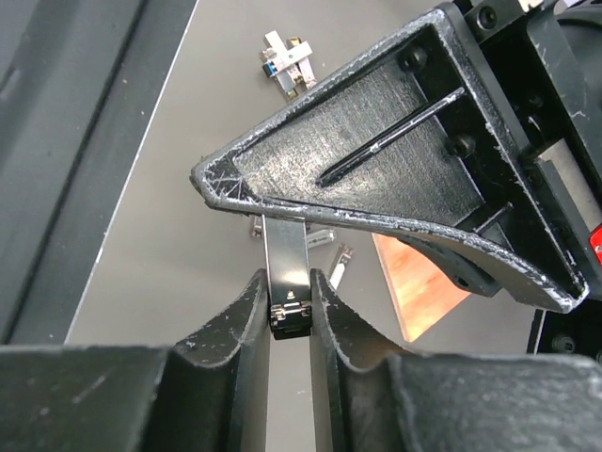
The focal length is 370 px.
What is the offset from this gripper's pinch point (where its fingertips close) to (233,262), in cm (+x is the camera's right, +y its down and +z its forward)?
(-6.2, 1.2, 21.4)

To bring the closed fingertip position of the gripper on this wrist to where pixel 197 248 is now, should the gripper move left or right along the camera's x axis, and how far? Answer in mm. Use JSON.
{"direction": "left", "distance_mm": 93}

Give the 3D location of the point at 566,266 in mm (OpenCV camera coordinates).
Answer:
(82, 12, 112)

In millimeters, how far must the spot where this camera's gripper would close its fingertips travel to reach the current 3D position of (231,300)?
229

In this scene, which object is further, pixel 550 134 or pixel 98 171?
pixel 98 171

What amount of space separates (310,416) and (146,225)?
276 mm

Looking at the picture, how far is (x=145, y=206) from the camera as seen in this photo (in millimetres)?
321

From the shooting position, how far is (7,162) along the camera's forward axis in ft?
0.881

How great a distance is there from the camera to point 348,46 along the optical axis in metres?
0.427

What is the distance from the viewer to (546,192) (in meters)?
0.106

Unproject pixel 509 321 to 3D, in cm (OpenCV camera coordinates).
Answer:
(34.7, 15.4, 60.8)

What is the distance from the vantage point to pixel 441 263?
153 millimetres

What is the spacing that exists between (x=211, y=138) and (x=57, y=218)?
14.6 centimetres

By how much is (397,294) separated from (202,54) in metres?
0.347

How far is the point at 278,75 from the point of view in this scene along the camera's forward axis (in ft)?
1.226

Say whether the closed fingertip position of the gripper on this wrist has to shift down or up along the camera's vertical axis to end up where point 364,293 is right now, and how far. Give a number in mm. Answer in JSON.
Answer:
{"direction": "down", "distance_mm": 58}

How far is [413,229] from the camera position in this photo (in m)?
0.112

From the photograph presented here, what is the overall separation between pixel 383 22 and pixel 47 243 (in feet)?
1.436

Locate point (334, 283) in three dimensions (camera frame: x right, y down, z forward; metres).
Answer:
(0.038, 0.062, 0.417)

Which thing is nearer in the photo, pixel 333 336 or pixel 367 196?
pixel 333 336

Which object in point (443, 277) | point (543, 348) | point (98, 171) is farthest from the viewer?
point (443, 277)

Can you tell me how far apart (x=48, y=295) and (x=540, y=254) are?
33.0 centimetres

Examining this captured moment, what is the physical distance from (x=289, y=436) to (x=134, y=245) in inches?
10.38

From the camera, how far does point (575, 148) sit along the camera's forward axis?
0.104 metres

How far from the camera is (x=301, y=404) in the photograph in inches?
16.03

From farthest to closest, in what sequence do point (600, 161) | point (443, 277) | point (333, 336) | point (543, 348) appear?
point (443, 277) > point (543, 348) > point (600, 161) > point (333, 336)

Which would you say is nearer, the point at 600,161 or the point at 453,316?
the point at 600,161
